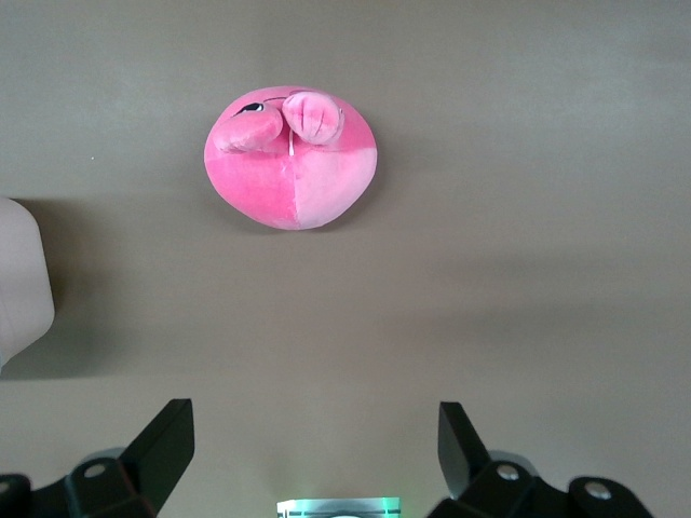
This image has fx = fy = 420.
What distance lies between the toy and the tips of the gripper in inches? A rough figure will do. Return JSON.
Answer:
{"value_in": 11}
